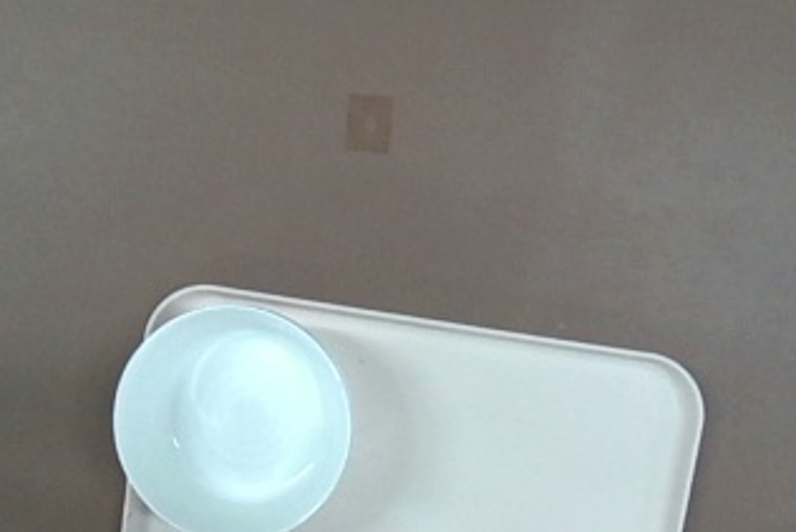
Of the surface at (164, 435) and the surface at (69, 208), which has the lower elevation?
the surface at (69, 208)
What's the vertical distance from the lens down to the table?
534 mm
